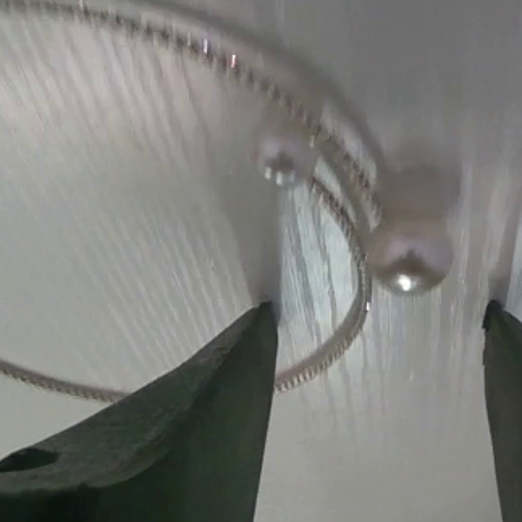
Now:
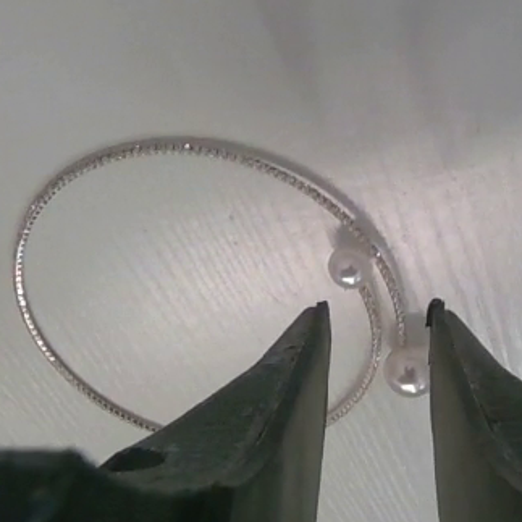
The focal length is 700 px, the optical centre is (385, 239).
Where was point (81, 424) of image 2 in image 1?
out of view
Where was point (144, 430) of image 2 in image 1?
out of view
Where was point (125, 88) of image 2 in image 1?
out of view
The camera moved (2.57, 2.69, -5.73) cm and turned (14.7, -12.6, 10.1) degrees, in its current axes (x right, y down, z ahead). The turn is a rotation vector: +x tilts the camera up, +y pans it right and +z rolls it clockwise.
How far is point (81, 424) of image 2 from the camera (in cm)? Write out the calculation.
Same point in image 1: out of view, so can't triangulate
Depth by eye ≈ 22.9 cm
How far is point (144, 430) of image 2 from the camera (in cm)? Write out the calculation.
Same point in image 1: out of view, so can't triangulate
Depth by eye ≈ 22.9 cm
